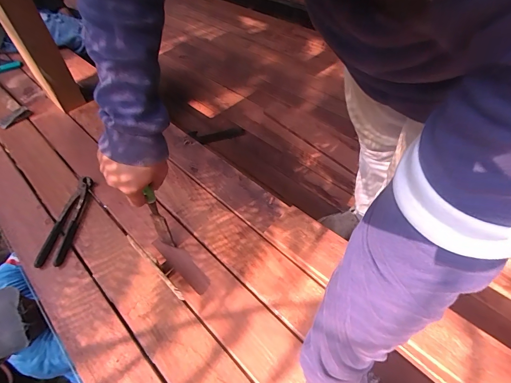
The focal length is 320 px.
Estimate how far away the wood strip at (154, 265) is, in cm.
54.5
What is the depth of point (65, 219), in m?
0.68
